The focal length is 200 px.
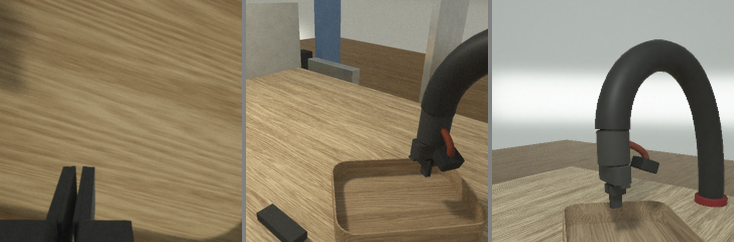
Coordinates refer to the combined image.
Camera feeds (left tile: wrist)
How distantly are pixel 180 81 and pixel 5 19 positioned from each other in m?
0.122

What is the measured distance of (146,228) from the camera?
0.637 feet

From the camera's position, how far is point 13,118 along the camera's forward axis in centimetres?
13.8

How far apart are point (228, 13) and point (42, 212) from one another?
0.211 meters

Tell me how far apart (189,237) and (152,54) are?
0.185 metres

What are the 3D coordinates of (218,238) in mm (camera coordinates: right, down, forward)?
(101, 122, 211)

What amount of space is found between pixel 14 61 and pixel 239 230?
0.849 feet

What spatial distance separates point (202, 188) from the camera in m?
0.184

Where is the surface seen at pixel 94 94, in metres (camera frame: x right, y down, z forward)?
(-0.020, -0.019, 0.140)

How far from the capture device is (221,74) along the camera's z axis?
14.7cm

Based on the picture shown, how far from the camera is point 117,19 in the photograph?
125mm

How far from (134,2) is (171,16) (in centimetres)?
2.5

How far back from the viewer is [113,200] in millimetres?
177

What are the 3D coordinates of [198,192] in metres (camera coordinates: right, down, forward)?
(0.071, 0.066, 0.186)

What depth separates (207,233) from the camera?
0.677 feet

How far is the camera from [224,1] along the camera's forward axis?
0.427 ft

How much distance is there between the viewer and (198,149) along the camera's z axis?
0.169 meters

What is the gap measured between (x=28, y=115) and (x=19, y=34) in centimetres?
5.4
